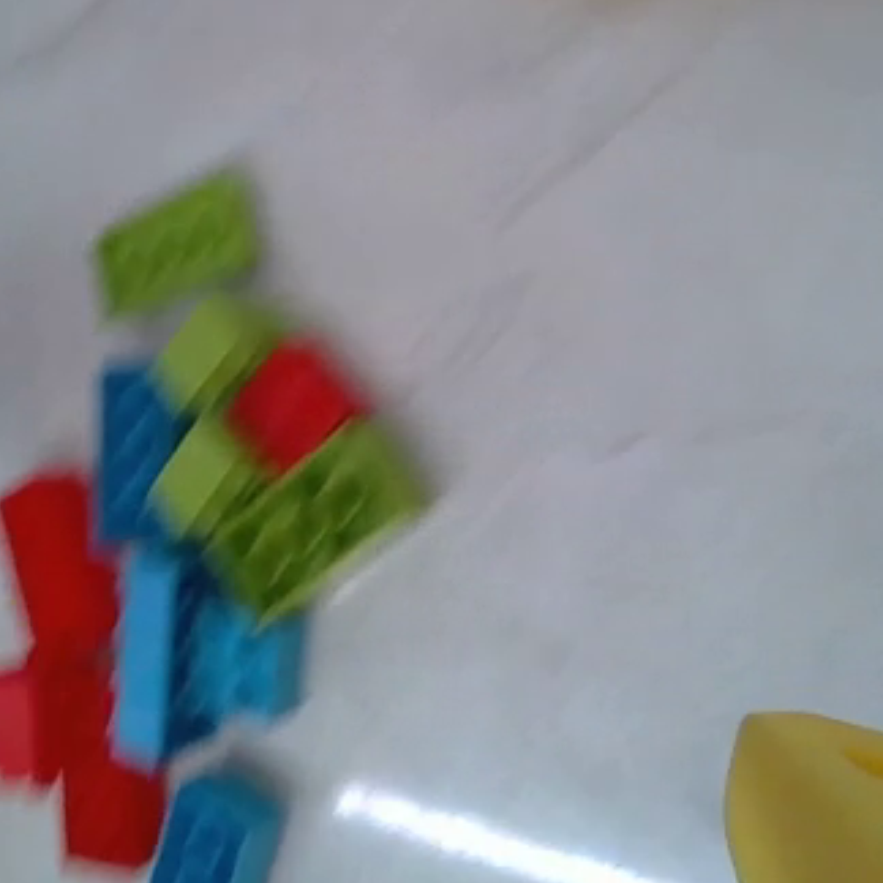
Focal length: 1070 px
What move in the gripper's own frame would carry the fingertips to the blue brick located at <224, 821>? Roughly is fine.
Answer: Move 0.04 m left, 0.21 m down and 0.17 m forward.
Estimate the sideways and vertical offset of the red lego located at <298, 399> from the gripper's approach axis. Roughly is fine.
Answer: In the end effector's frame, pointing the fingers straight at the red lego located at <298, 399> calls for a shift of 0.01 m left and 0.08 m down.
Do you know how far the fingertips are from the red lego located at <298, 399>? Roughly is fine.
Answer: Estimated at 0.24 m.
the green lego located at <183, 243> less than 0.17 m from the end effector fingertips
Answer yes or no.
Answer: No
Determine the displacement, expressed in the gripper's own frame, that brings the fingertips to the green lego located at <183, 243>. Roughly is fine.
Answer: Measured from the fingertips in the end effector's frame, the green lego located at <183, 243> lies 0.05 m left, 0.05 m down and 0.28 m forward.
